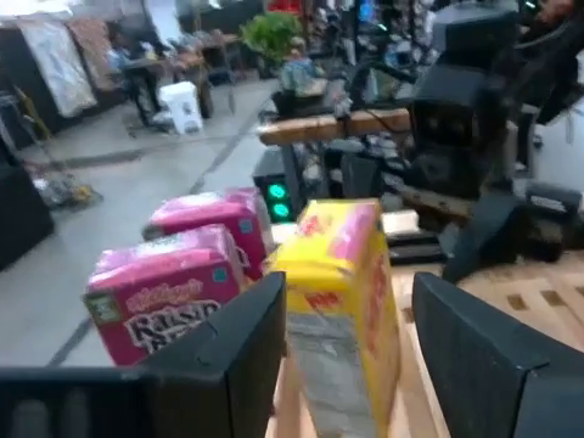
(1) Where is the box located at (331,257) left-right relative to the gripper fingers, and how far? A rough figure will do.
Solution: Around 5 millimeters left.
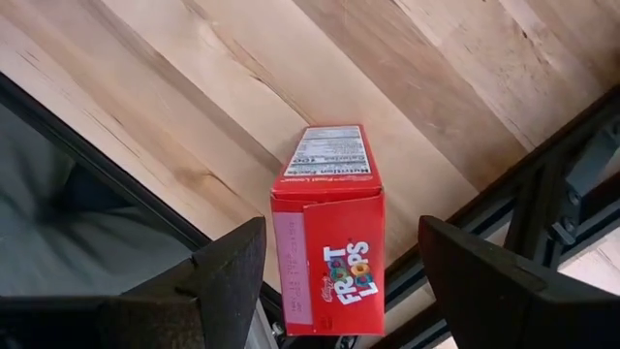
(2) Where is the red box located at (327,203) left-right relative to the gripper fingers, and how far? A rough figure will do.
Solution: Around 6 millimeters left.
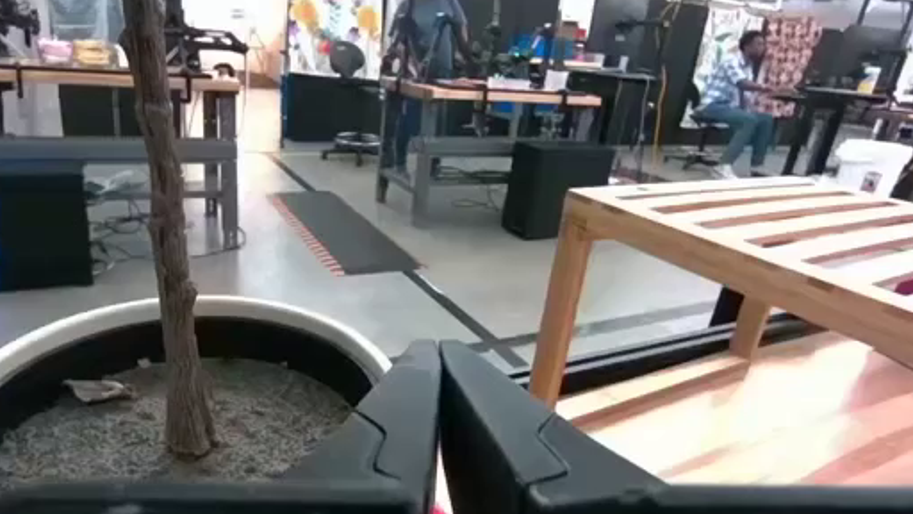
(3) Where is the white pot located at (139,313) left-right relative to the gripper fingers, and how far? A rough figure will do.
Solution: Around 144 millimeters left.
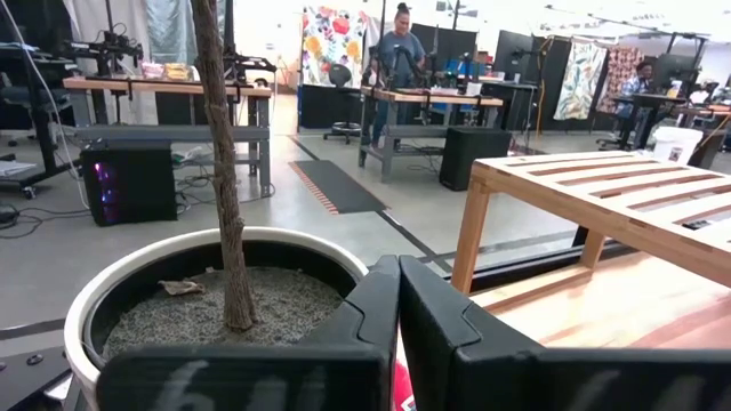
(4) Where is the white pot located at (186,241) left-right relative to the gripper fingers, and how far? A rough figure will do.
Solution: Around 158 millimeters left.
